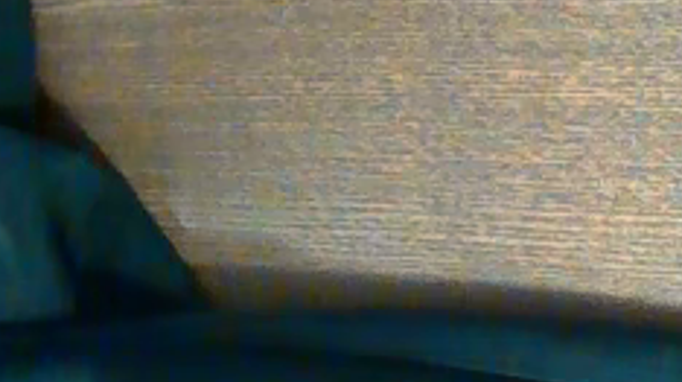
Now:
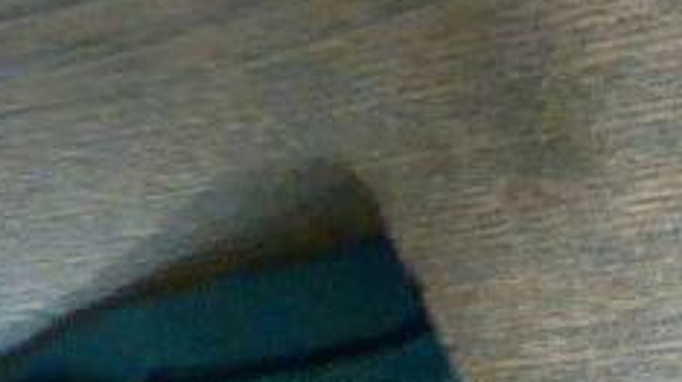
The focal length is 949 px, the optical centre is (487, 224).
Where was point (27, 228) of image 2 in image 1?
out of view
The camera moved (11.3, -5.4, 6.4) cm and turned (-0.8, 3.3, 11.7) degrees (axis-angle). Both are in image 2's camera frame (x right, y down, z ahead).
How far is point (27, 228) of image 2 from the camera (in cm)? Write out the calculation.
Match in image 1: out of view, so can't triangulate
Depth by eye ≈ 15.6 cm
